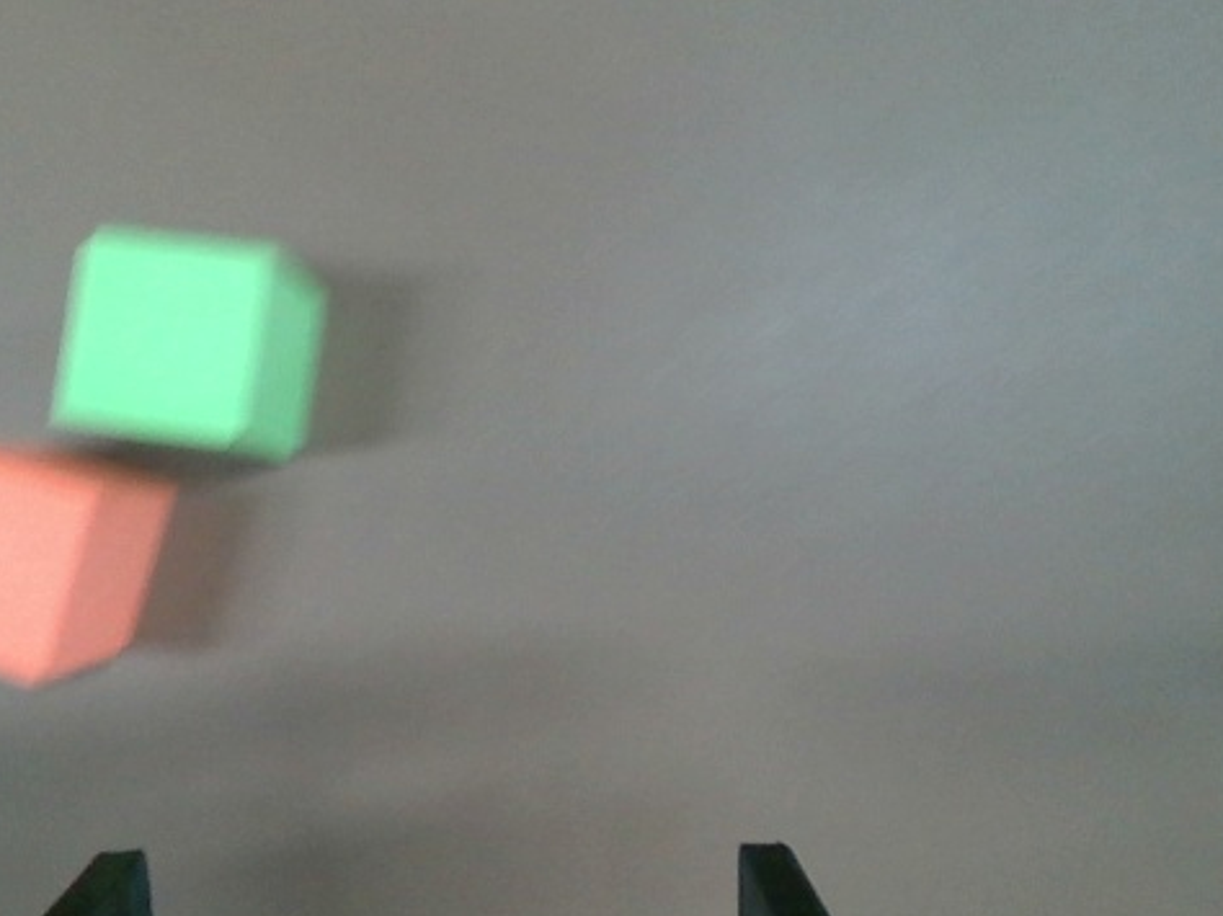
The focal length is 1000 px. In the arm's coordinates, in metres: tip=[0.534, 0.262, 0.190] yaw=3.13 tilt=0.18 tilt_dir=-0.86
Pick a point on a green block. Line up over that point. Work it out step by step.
Green block: pixel (189, 344)
Where the gripper would land: (543, 672)
Error right in the picture ≈ -0.102 m
Error up in the picture ≈ 0.110 m
Picture right, in the arm's axes = (cos(yaw), sin(yaw)) = (cos(3.13), sin(3.13)) = (-1.000, 0.012)
Picture up, in the arm's axes = (-sin(yaw), cos(yaw)) = (-0.012, -1.000)
Move = error right * picture right + error up * picture up = -0.102 * (-1.000, 0.012) + 0.110 * (-0.012, -1.000) = (0.101, -0.111) m
New position = tip + move = (0.534, 0.262) + (0.101, -0.111) = (0.635, 0.151) m
Distance to move = sqrt(0.101^2 + (-0.111)^2) = 0.150 m
Lined up before the move (within 0.02 m)? 0.150 >= 0.02, so no
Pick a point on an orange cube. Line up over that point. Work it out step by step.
Orange cube: pixel (19, 571)
Where the gripper would land: (543, 672)
Error right in the picture ≈ -0.157 m
Error up in the picture ≈ 0.040 m
Picture right, in the arm's axes = (cos(yaw), sin(yaw)) = (cos(3.13), sin(3.13)) = (-1.000, 0.012)
Picture up, in the arm's axes = (-sin(yaw), cos(yaw)) = (-0.012, -1.000)
Move = error right * picture right + error up * picture up = -0.157 * (-1.000, 0.012) + 0.040 * (-0.012, -1.000) = (0.157, -0.042) m
New position = tip + move = (0.534, 0.262) + (0.157, -0.042) = (0.691, 0.220) m
Distance to move = sqrt(0.157^2 + (-0.042)^2) = 0.163 m
Lined up before the move (within 0.02 m)? 0.163 >= 0.02, so no
